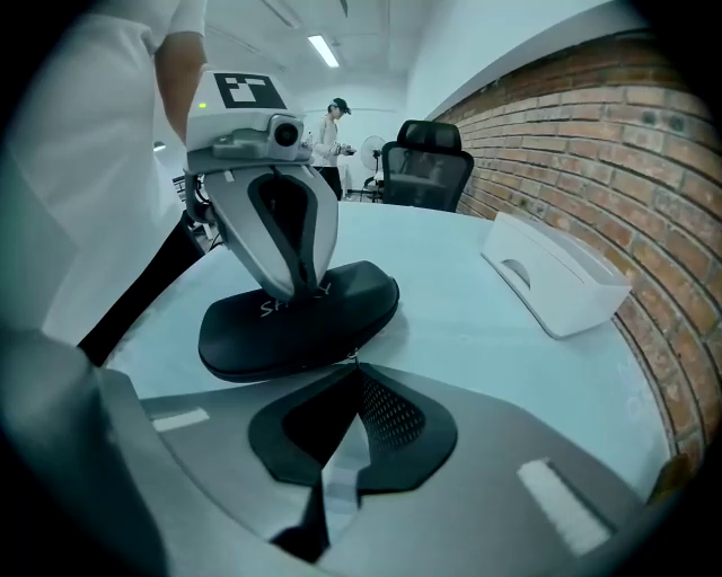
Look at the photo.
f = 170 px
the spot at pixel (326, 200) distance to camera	0.11 metres
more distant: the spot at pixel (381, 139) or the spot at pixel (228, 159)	The spot at pixel (381, 139)
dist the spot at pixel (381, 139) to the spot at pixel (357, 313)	3.84 metres
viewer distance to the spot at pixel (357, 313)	0.11 metres
